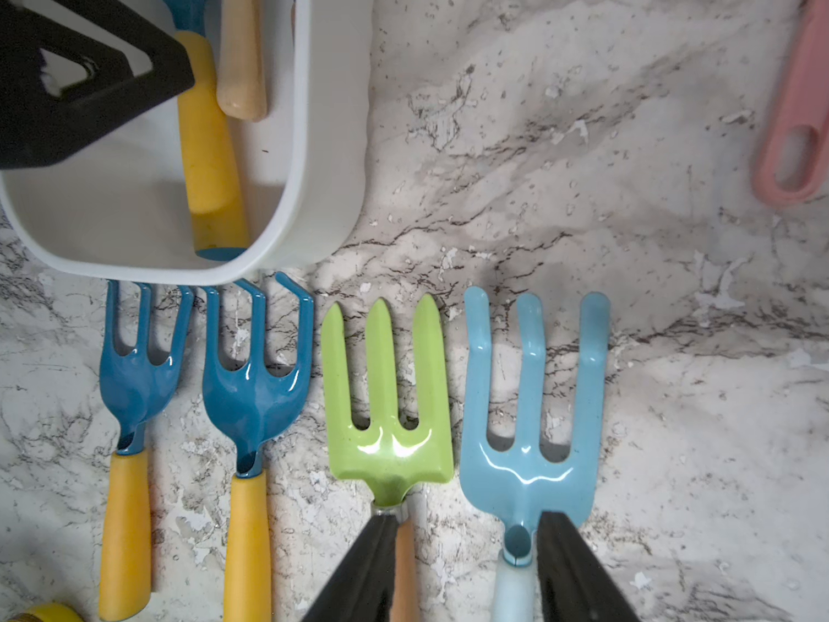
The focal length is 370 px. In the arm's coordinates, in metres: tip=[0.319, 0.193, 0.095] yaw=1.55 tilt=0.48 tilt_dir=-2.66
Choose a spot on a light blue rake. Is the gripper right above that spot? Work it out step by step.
Light blue rake: pixel (533, 436)
Spot straight below the gripper: (504, 428)
Gap right in the picture ≈ 0.015 m
Gap up in the picture ≈ -0.001 m
Picture right, in the arm's axes = (cos(yaw), sin(yaw)) = (cos(1.55), sin(1.55)) = (0.021, 1.000)
Picture up, in the arm's axes = (-sin(yaw), cos(yaw)) = (-1.000, 0.021)
Move = gap right × picture right + gap up × picture up = 0.015 × (0.021, 1.000) + (-0.001) × (-1.000, 0.021) = (0.001, 0.015) m
New position = tip + move = (0.319, 0.193) + (0.001, 0.015) = (0.320, 0.208) m
Length of the move = √(0.001² + 0.015²) = 0.015 m
Lined up (within 0.02 m)? 0.015 < 0.02, so yes
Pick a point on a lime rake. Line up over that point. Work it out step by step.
Lime rake: pixel (390, 411)
Spot straight below the gripper: (504, 428)
Gap right in the picture ≈ -0.057 m
Gap up in the picture ≈ 0.006 m
Picture right, in the arm's axes = (cos(yaw), sin(yaw)) = (cos(1.55), sin(1.55)) = (0.021, 1.000)
Picture up, in the arm's axes = (-sin(yaw), cos(yaw)) = (-1.000, 0.021)
Move = gap right × picture right + gap up × picture up = -0.057 × (0.021, 1.000) + 0.006 × (-1.000, 0.021) = (-0.007, -0.057) m
New position = tip + move = (0.319, 0.193) + (-0.007, -0.057) = (0.312, 0.136) m
Length of the move = √((-0.007)² + (-0.057)²) = 0.057 m
Lined up before the move (within 0.02 m)? 0.057 ≥ 0.02, so no
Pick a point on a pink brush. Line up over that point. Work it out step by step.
Pink brush: pixel (808, 114)
Spot straight below the gripper: (504, 428)
Gap right in the picture ≈ 0.115 m
Gap up in the picture ≈ 0.125 m
Picture right, in the arm's axes = (cos(yaw), sin(yaw)) = (cos(1.55), sin(1.55)) = (0.021, 1.000)
Picture up, in the arm's axes = (-sin(yaw), cos(yaw)) = (-1.000, 0.021)
Move = gap right × picture right + gap up × picture up = 0.115 × (0.021, 1.000) + 0.125 × (-1.000, 0.021) = (-0.123, 0.118) m
New position = tip + move = (0.319, 0.193) + (-0.123, 0.118) = (0.196, 0.311) m
Length of the move = √((-0.123)² + 0.118²) = 0.170 m
Lined up before the move (within 0.02 m)? 0.170 ≥ 0.02, so no
